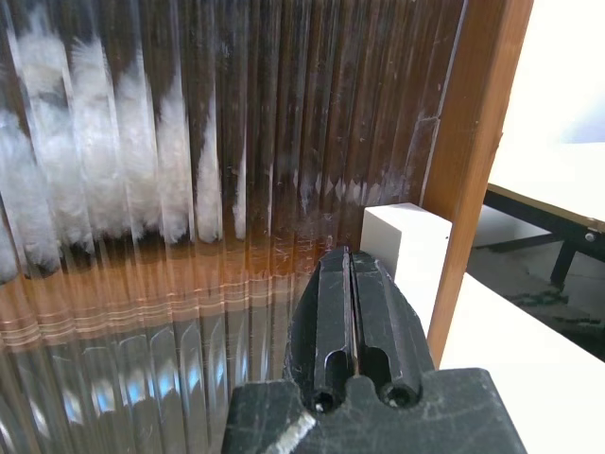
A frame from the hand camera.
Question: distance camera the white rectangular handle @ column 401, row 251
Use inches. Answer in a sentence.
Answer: In this image, the depth of the white rectangular handle @ column 401, row 251 is roughly 4.1 inches.

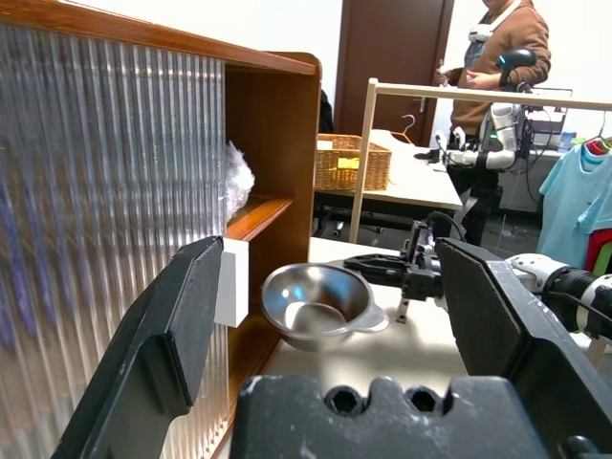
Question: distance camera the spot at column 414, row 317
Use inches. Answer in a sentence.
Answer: In this image, the depth of the spot at column 414, row 317 is roughly 19.5 inches.

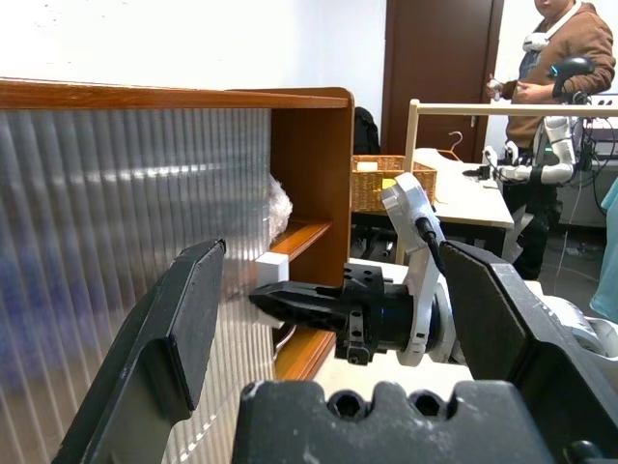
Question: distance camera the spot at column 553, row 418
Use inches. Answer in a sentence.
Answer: In this image, the depth of the spot at column 553, row 418 is roughly 2.7 inches.

